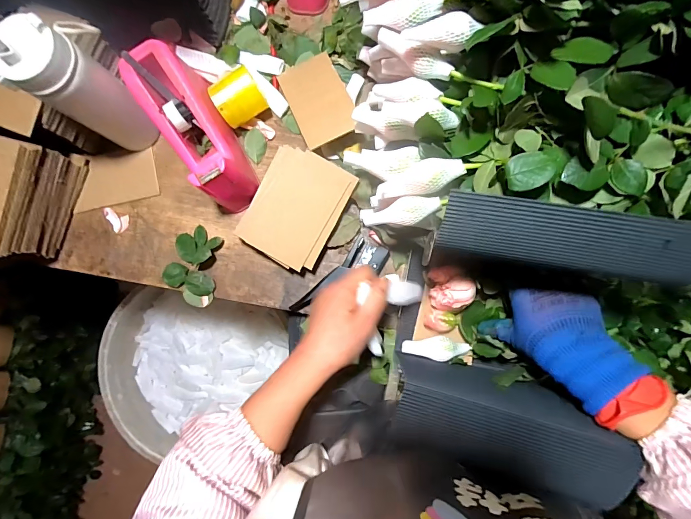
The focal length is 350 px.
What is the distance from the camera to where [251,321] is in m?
0.963

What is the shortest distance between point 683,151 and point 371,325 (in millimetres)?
335

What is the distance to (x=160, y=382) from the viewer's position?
104.8cm

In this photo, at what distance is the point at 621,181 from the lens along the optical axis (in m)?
0.331

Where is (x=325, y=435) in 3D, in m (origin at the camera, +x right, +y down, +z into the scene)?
(-0.025, 0.223, 0.447)

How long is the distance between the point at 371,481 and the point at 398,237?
11.96 inches

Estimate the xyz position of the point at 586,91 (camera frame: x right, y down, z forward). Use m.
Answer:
(0.212, -0.147, 0.310)

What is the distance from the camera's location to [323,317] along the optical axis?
14.45 inches

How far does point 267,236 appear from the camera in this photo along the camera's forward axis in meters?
0.471

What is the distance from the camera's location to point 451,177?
0.347 m

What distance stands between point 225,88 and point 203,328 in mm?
708

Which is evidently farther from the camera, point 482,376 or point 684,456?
point 482,376

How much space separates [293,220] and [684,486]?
44.7cm

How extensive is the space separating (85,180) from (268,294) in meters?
0.326

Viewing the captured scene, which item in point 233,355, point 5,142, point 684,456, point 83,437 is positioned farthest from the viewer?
point 83,437

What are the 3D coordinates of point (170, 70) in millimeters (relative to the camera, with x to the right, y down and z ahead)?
(-212, -229, 426)

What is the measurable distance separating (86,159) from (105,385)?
2.381ft

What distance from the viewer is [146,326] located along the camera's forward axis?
3.400 ft

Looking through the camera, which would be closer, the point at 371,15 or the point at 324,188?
the point at 371,15

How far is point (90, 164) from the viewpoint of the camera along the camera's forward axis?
528mm

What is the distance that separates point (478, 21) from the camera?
33.3 cm

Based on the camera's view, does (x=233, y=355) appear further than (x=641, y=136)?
Yes

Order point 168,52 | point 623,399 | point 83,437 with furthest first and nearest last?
1. point 83,437
2. point 168,52
3. point 623,399
